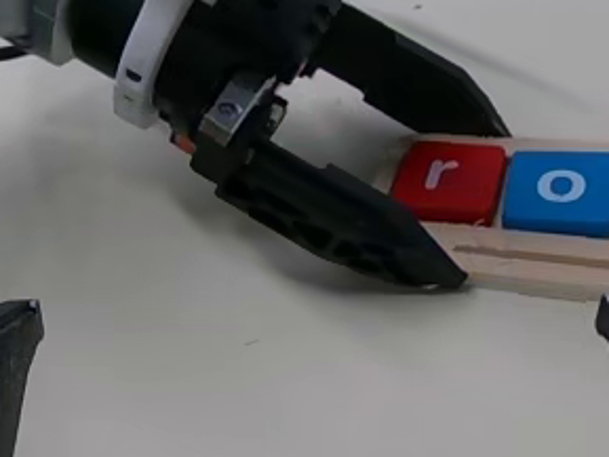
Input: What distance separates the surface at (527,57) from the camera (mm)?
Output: 291 millimeters.
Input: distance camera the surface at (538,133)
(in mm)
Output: 263 millimeters.
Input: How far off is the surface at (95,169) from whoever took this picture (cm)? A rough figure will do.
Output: 31 centimeters.
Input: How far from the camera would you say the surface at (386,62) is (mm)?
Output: 264 millimeters.
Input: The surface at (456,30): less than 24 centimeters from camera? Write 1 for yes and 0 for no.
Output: 0
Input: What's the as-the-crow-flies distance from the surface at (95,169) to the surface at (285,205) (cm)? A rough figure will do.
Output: 11 centimeters.
